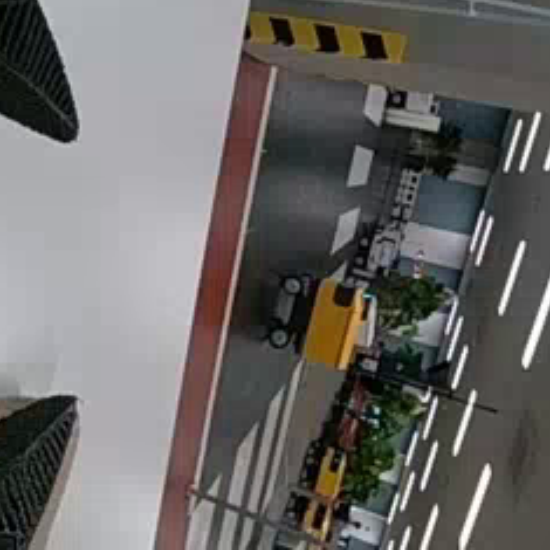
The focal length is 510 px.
The physical width of the yellow vehicle at column 338, row 310 comes out to 0.4 metres.
